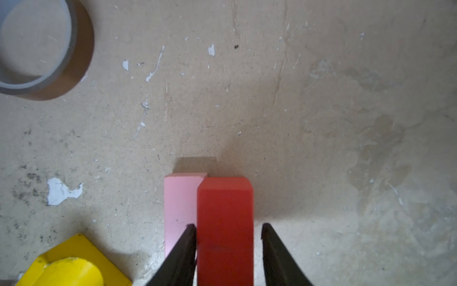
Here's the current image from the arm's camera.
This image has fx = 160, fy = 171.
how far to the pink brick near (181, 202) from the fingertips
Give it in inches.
About 1.5 inches.
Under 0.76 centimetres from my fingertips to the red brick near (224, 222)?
no
